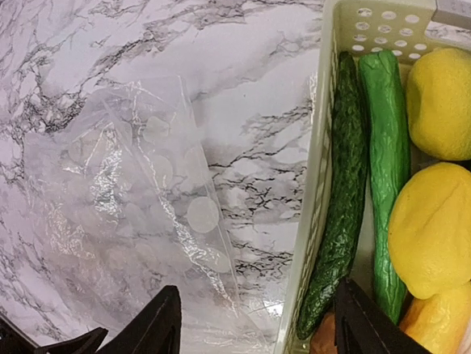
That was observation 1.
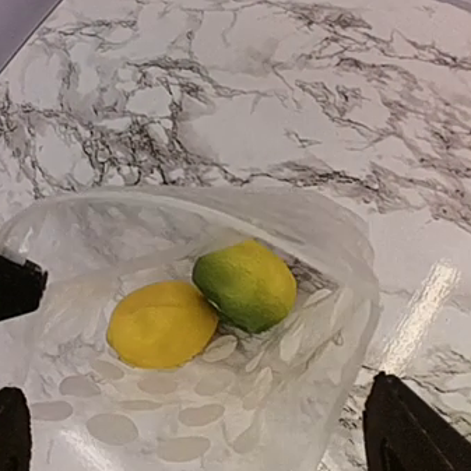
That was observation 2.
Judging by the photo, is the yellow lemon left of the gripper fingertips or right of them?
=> left
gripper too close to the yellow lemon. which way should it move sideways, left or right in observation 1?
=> left
